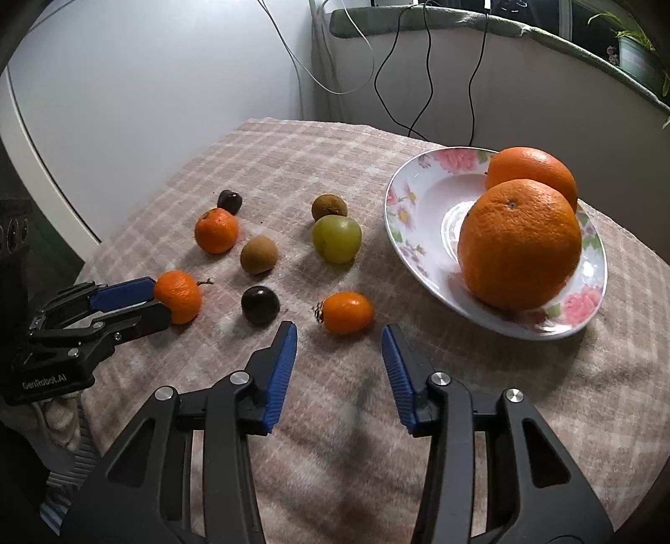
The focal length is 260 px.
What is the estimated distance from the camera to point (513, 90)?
320mm

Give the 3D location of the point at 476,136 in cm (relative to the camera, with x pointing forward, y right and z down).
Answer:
(45.4, 30.6, -27.9)

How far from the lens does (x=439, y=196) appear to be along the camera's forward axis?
187mm

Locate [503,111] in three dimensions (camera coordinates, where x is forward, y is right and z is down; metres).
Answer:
(0.370, 0.334, -0.306)

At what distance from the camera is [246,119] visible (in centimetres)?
43.2

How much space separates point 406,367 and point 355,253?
9.8cm

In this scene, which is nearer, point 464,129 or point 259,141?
point 259,141

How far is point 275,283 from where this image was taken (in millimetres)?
176

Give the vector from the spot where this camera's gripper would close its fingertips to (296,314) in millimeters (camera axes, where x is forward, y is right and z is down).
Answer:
(29, -26, -5)

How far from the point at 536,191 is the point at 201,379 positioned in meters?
0.22

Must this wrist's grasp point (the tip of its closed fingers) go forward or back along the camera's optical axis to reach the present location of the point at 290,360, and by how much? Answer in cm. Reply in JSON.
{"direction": "back", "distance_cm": 2.7}

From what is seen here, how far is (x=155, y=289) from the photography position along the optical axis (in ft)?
0.48

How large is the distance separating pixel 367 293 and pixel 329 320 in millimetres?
36

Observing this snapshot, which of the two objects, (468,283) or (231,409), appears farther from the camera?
(468,283)

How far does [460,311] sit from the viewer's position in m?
0.11

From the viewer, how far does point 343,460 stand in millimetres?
100

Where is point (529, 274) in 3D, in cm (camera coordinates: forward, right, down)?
(9.1, 8.5, 0.4)

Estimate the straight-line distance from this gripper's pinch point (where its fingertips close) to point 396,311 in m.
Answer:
0.04

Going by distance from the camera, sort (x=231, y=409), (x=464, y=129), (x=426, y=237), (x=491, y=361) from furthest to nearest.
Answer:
(x=464, y=129), (x=426, y=237), (x=491, y=361), (x=231, y=409)

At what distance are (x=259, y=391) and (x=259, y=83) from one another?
0.55m

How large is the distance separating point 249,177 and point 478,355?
27.8 centimetres

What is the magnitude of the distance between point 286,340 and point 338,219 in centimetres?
9.3

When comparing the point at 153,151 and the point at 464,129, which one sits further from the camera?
the point at 464,129

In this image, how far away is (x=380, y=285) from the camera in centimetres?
16.5

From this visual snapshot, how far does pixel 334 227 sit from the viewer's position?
0.543 ft

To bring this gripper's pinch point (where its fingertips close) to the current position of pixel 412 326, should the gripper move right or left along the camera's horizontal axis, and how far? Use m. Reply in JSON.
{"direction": "right", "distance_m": 0.043}

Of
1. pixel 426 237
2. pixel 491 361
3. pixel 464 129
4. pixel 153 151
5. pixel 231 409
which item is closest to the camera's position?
pixel 231 409
